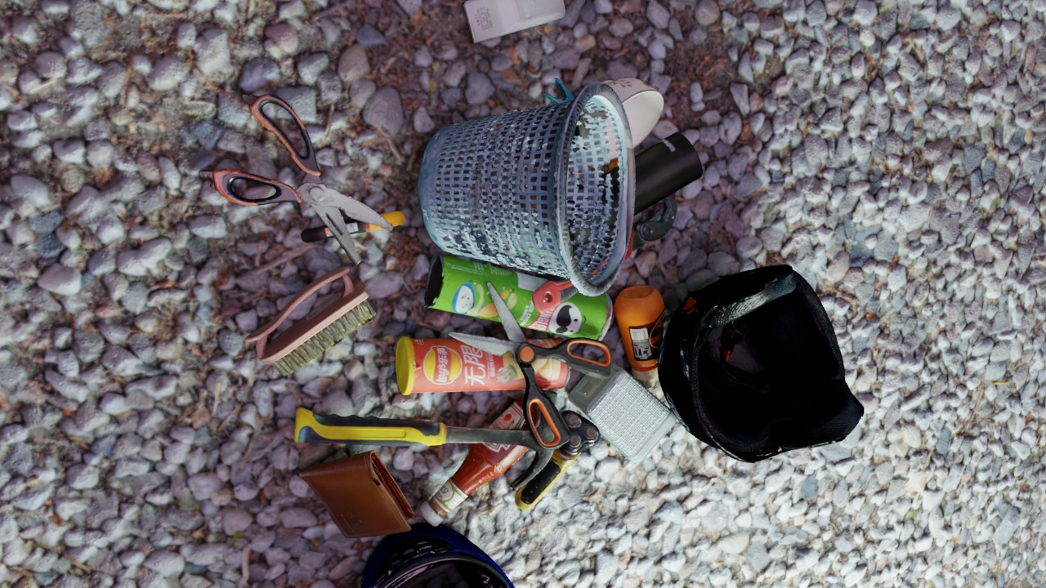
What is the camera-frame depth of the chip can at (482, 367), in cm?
95.6
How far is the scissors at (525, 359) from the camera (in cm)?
92.3
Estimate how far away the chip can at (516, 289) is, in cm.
95.5
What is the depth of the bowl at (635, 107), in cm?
93.9
